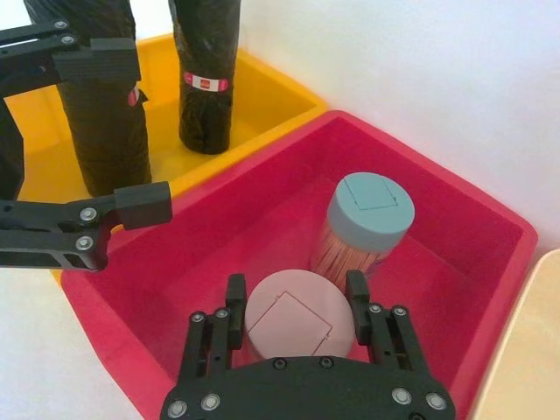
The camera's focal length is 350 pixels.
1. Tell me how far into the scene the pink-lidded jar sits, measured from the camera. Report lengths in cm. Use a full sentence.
The distance between the lens and the pink-lidded jar is 12.4 centimeters.
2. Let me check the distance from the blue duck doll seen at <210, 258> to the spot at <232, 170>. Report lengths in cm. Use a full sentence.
I can't spot any blue duck doll.
